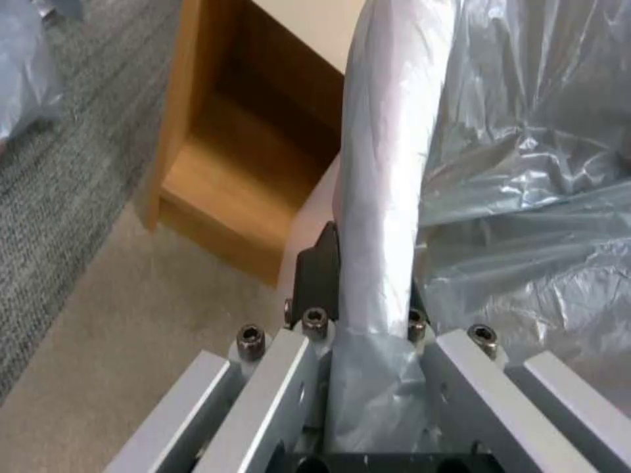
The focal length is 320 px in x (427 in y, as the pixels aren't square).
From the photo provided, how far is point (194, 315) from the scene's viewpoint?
414mm

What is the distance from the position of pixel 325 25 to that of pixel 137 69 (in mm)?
437

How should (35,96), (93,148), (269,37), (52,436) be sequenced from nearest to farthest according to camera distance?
(52,436) < (35,96) < (93,148) < (269,37)

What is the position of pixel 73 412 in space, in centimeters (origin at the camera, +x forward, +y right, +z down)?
(31.2, -23.8, 12.9)

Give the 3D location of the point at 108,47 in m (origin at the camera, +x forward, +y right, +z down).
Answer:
(0.540, -0.353, -0.241)

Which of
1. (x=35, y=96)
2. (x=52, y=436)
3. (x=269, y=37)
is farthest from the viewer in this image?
(x=269, y=37)

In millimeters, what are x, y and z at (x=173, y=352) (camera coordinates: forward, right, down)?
(381, -170, 103)

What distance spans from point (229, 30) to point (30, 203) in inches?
12.19

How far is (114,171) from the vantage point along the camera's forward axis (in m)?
0.446

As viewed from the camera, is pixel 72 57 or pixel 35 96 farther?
pixel 72 57

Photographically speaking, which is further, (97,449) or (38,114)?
(38,114)

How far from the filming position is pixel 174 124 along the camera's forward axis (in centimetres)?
34.7

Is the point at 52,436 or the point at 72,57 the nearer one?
the point at 52,436

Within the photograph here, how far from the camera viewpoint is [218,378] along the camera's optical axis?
0.087m

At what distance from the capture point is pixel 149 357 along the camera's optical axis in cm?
36.7

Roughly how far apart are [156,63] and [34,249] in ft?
1.108

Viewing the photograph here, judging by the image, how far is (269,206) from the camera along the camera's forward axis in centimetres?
47.3

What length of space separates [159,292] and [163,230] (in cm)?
7.1

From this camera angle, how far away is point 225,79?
55.2 cm

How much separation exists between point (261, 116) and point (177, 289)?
0.266 m

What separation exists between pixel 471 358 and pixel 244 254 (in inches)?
15.72

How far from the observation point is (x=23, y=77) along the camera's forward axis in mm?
332

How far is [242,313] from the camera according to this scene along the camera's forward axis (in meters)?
0.448
